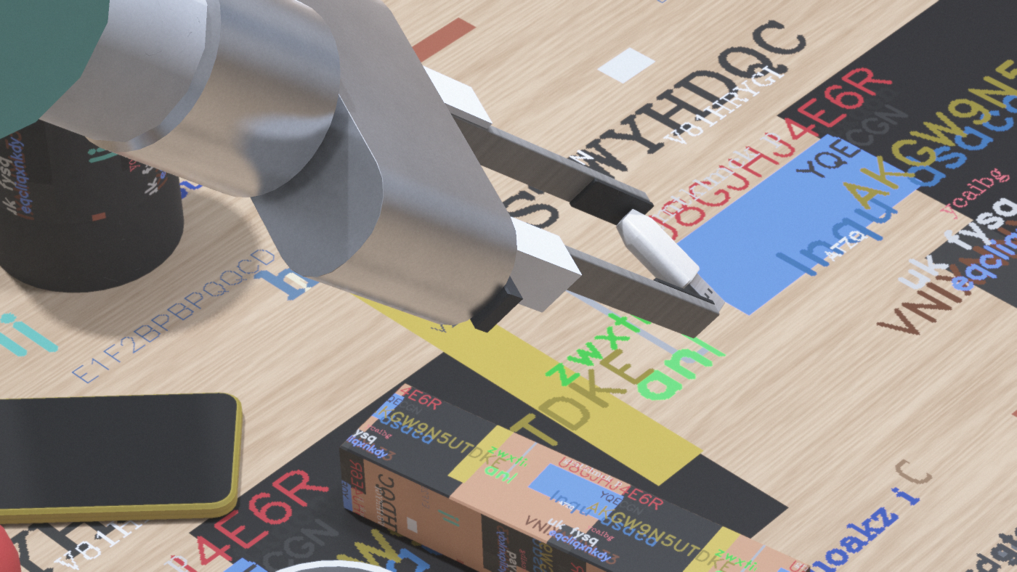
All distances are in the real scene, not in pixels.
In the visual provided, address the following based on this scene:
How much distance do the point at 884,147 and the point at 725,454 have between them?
0.719 ft

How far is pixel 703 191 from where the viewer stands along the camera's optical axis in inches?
58.99

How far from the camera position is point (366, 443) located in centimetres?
132.6

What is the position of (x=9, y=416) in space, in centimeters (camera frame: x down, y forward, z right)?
(5.5, 138.3, -21.0)

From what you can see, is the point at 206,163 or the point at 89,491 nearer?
the point at 206,163

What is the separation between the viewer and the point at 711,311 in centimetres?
91.7

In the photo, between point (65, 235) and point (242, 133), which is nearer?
point (242, 133)

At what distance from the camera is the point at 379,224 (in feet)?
2.542

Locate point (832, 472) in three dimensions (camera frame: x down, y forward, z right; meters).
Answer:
(0.077, 1.357, 0.134)

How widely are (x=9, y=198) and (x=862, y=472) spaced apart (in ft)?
1.273

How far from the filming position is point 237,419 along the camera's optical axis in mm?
1378

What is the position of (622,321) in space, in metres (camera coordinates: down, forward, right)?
(0.015, 1.432, 0.050)

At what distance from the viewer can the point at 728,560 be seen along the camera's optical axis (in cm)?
127.0

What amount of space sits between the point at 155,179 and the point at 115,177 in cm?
2.4

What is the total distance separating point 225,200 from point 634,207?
1.923 ft

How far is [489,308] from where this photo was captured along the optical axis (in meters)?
0.815

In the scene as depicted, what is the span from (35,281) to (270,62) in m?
0.707

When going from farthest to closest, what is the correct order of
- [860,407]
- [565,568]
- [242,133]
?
[860,407] > [565,568] > [242,133]

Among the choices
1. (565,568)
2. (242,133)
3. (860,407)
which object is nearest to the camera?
(242,133)

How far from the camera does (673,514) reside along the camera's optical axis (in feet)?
4.233

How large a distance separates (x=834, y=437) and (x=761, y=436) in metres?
0.030

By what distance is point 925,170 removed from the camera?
150.6cm
